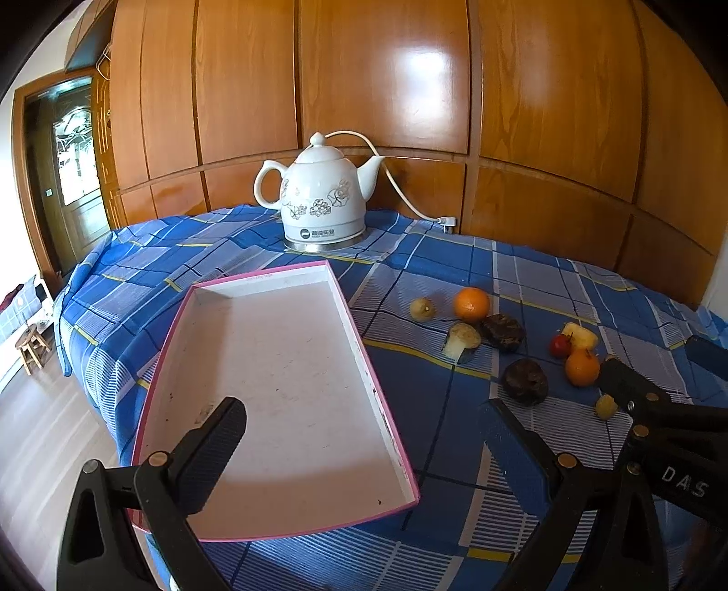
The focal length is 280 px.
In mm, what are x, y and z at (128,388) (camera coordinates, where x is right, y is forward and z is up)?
(-245, 211, -75)

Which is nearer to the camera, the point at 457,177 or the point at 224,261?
the point at 224,261

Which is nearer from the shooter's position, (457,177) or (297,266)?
(297,266)

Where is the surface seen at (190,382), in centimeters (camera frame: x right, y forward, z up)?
(-16.4, 22.6, -6.2)

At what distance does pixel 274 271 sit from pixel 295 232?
5.34 inches

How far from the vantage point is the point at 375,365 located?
0.815 ft

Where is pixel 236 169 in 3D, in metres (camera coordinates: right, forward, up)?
(-0.351, 0.649, 0.415)

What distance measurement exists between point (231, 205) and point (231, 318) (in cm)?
59.4

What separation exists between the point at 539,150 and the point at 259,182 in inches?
21.01

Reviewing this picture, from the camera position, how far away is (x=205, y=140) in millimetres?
617

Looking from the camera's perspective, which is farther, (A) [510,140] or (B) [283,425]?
(A) [510,140]

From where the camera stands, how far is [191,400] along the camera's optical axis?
0.209 meters

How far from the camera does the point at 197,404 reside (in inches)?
8.12

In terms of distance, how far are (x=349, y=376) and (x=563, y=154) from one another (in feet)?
1.824

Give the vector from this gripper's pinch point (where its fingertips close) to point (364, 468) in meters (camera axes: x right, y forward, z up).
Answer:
(0.002, 0.038, -0.067)

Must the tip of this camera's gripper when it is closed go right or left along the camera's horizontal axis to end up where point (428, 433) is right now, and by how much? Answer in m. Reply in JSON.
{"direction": "right", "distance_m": 0.049}

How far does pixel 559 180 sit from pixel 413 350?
0.476 metres

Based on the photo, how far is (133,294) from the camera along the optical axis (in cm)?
37.9

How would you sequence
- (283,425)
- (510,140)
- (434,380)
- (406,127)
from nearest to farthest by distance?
(283,425) → (434,380) → (510,140) → (406,127)

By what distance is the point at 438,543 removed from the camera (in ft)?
0.411

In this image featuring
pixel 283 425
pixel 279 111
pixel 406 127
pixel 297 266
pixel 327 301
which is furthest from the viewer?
pixel 279 111

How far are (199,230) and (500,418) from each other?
2.535 ft

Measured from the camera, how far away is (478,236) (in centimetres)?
54.2

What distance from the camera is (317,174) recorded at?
392 mm

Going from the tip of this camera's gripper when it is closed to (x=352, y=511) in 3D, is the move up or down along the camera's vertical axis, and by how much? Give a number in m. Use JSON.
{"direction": "down", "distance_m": 0.086}

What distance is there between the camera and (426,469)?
16.8cm

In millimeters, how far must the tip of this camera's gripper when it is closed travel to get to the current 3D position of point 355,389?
97
